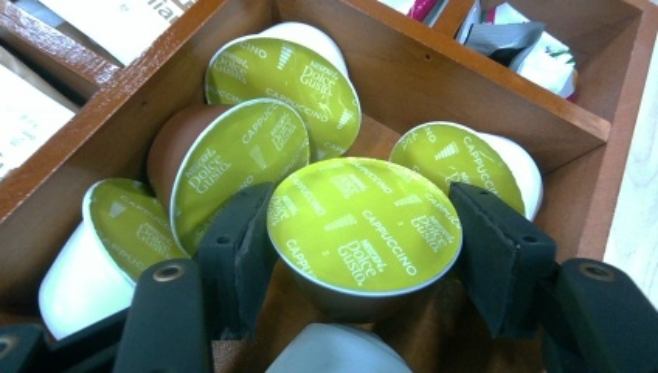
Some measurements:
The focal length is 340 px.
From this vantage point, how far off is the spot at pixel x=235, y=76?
10.6 centimeters
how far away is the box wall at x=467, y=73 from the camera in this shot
10.5 centimeters
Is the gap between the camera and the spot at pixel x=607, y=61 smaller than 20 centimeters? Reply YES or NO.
YES
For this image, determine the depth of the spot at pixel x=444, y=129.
10.2 centimeters
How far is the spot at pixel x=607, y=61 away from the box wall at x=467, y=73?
6.3 centimeters
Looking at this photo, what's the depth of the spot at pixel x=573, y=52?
13.9 centimeters
